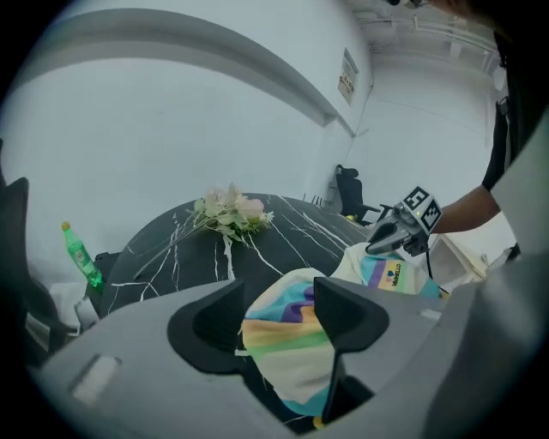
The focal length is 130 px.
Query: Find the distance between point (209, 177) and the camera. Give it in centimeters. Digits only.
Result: 68.8
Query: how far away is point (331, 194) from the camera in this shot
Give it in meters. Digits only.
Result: 1.764
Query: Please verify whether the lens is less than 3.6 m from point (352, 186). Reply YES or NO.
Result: YES
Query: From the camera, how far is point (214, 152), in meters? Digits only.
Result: 0.639
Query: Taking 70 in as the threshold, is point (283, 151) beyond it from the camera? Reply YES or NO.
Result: NO
